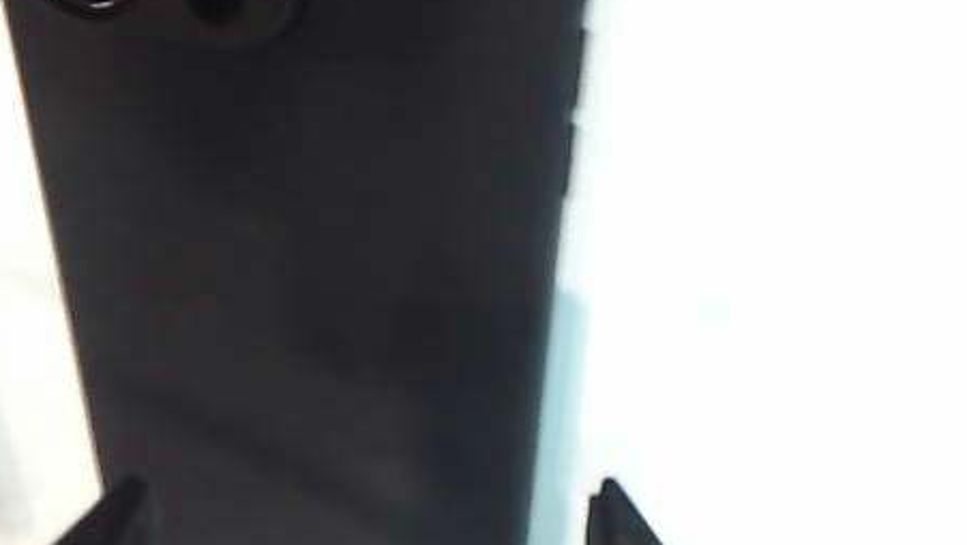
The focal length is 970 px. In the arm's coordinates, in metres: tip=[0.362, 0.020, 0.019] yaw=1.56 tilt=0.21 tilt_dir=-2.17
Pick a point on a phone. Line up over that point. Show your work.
Phone: at (309, 207)
Going straight down, the gripper lands at: (469, 265)
Error right in the picture ≈ -0.023 m
Error up in the picture ≈ 0.008 m
Picture right, in the arm's axes = (cos(yaw), sin(yaw)) = (cos(1.56), sin(1.56)) = (0.011, 1.000)
Picture up, in the arm's axes = (-sin(yaw), cos(yaw)) = (-1.000, 0.011)
Move = error right · picture right + error up · picture up = -0.023 · (0.011, 1.000) + 0.008 · (-1.000, 0.011) = (-0.008, -0.023) m
Target = tip + move = (0.362, 0.020) + (-0.008, -0.023) = (0.354, -0.003) m
Distance to move = √((-0.008)² + (-0.023)²) = 0.024 m
Lined up before moving (within 0.02 m)? 0.024 ≥ 0.02, so no
